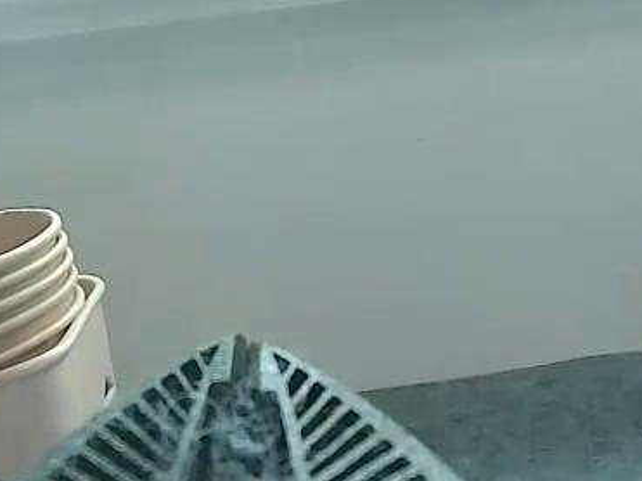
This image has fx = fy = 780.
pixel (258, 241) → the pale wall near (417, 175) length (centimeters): 10.4
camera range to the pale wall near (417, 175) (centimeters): 46.6
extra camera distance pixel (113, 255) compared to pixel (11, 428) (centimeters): 27.1
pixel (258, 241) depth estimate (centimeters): 47.2
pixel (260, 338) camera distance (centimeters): 49.0
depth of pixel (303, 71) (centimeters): 44.3
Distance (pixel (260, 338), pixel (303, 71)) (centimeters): 16.7
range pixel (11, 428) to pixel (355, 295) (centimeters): 30.4
